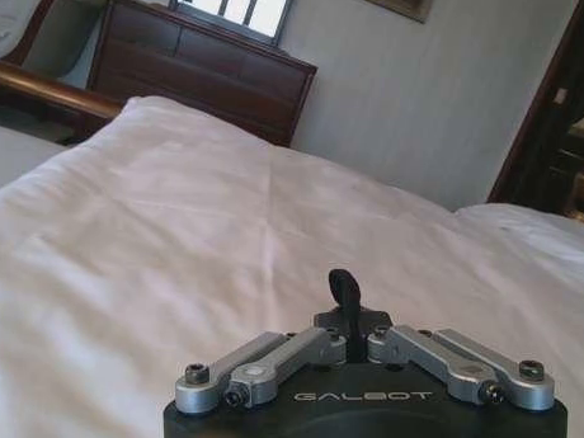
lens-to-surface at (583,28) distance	10.3 ft
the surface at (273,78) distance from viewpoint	9.1 ft
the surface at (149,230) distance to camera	1.8 ft
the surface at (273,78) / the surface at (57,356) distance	8.5 ft
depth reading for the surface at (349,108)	10.9 ft
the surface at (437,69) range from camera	10.8 ft
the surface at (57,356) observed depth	1.0 ft
